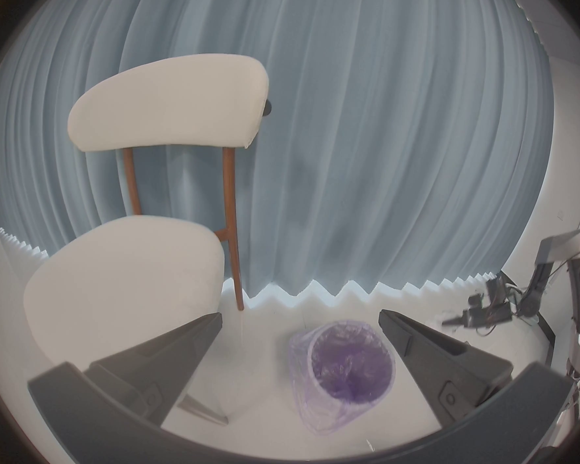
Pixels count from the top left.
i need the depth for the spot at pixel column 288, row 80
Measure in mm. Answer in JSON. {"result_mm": 356}
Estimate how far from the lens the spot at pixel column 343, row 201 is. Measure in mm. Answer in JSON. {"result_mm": 604}
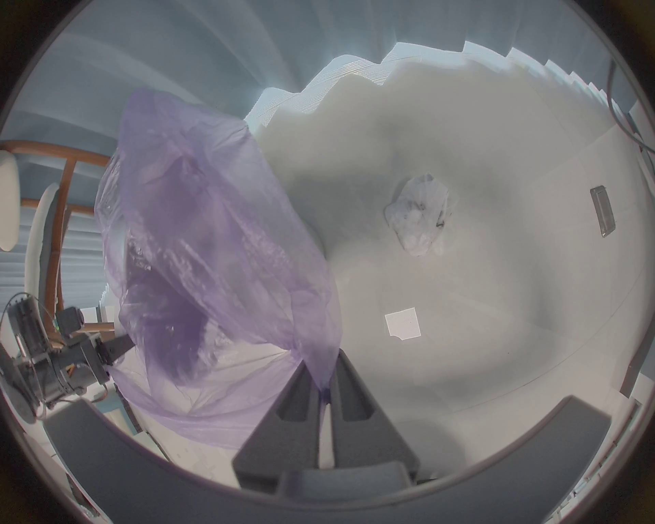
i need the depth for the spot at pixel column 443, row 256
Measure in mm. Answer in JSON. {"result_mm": 258}
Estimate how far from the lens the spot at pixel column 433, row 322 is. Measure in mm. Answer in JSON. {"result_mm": 259}
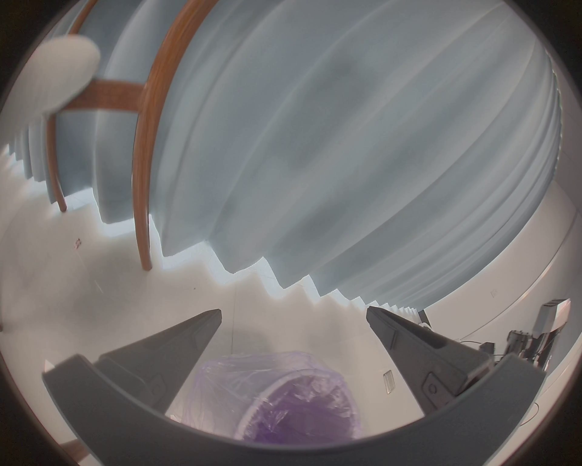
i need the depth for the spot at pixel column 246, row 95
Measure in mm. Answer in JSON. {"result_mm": 174}
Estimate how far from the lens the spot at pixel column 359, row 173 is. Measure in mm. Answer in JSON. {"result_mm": 352}
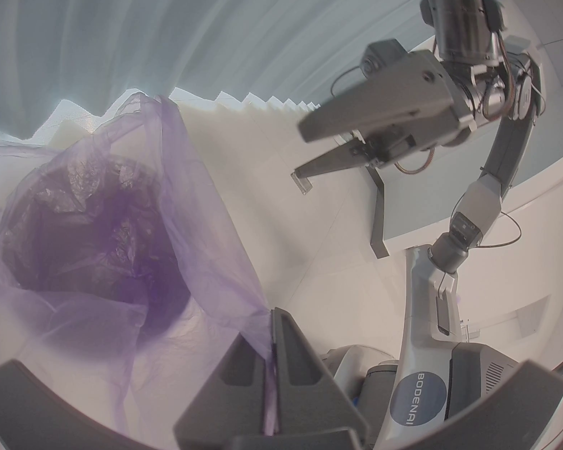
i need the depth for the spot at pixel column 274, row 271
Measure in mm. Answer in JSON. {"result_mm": 604}
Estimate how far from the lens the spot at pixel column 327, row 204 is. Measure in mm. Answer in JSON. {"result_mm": 980}
